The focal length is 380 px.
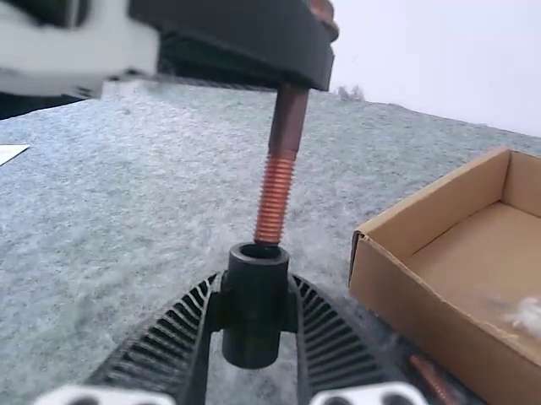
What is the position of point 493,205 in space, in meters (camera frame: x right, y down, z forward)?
(0.146, 0.002, 0.262)

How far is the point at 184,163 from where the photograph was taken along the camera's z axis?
0.347m

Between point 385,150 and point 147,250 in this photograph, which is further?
point 385,150

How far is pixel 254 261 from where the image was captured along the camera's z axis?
0.361ft

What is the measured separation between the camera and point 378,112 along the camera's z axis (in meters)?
0.433

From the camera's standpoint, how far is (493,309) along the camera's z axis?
189 mm

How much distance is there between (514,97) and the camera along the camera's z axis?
36.3cm

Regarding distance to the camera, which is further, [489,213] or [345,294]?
[489,213]

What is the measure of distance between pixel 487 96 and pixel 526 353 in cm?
32.0

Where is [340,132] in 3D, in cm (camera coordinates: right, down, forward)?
(6.3, -7.2, 39.0)

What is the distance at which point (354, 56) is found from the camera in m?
0.462

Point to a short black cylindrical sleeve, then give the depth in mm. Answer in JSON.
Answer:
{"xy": [254, 333], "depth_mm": 112}

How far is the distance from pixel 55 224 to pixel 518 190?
0.316m

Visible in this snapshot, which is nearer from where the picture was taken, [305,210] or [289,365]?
[289,365]

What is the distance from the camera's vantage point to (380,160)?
1.097ft

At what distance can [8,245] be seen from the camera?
0.249 metres

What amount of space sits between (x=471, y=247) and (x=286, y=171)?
16.7cm
